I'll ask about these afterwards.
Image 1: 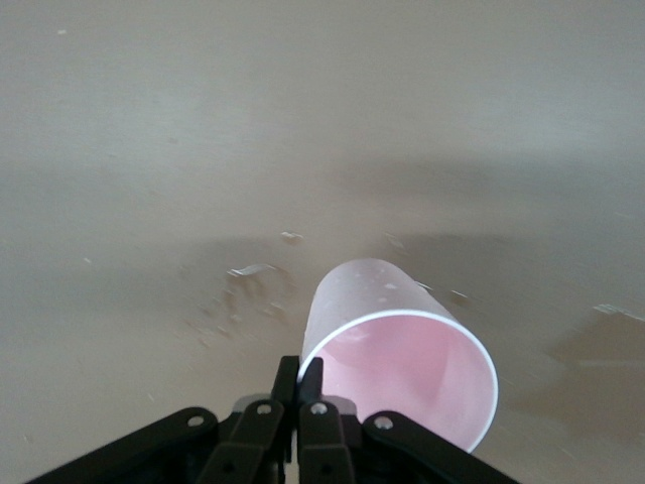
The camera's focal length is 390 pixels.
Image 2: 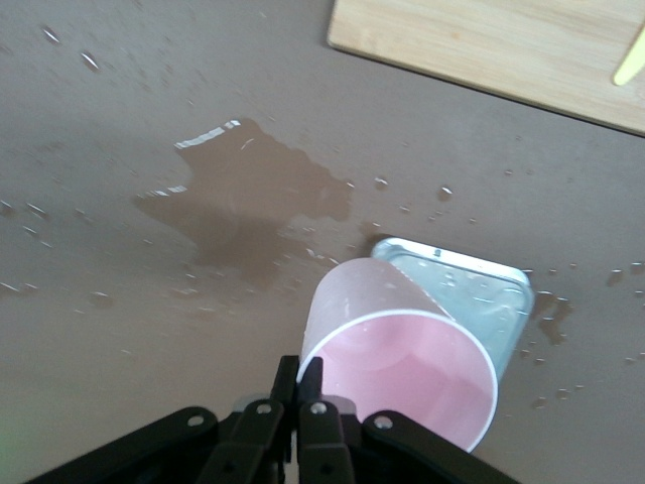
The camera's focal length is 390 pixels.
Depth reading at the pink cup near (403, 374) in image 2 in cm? 20.9 centimeters
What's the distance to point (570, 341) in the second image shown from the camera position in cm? 39.3 centimeters
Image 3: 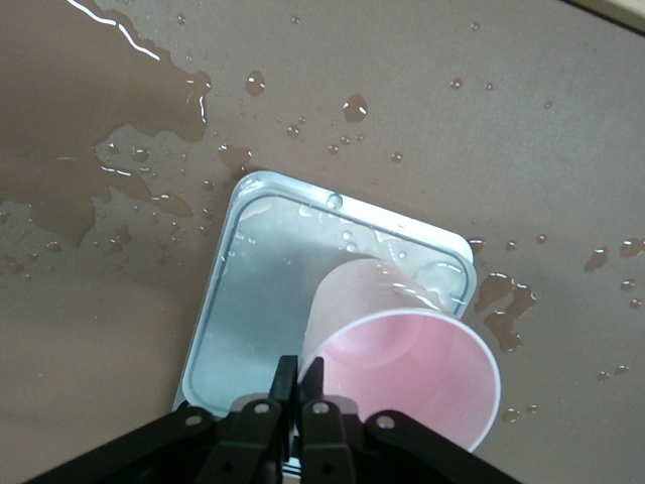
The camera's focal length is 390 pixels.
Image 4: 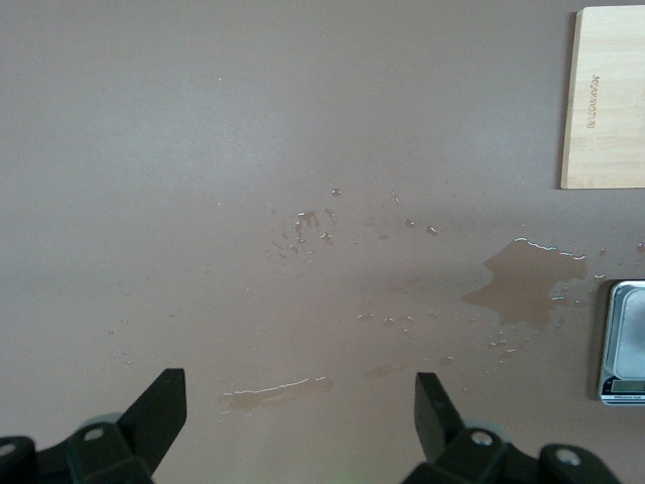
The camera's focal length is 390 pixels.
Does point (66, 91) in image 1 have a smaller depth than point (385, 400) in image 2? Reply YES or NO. NO
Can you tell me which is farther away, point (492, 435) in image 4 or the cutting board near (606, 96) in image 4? the cutting board near (606, 96) in image 4
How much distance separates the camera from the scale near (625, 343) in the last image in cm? 57.7 centimeters
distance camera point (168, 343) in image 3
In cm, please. 26.6 centimeters
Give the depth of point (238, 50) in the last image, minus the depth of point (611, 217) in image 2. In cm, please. 18.1 centimeters
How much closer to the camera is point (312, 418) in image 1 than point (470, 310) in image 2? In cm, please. 22.7 centimeters
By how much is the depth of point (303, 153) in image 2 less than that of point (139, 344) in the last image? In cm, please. 28.4 centimeters
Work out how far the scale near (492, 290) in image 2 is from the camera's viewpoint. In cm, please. 33.9 centimeters
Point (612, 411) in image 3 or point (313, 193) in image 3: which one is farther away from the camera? point (612, 411) in image 3
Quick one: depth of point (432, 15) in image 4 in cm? 53.2 centimeters
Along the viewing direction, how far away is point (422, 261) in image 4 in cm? 59.6 centimeters
